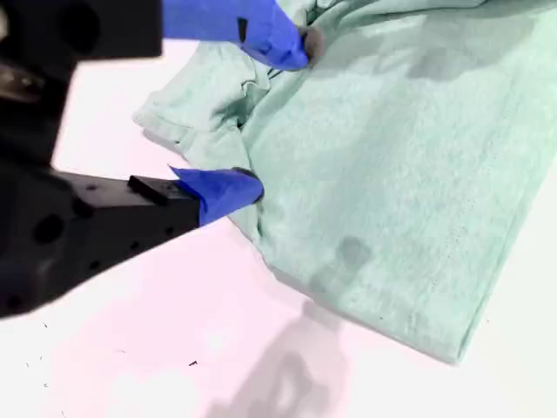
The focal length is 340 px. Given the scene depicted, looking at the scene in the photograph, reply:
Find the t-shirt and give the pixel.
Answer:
(409, 174)

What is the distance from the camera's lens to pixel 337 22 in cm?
12.5
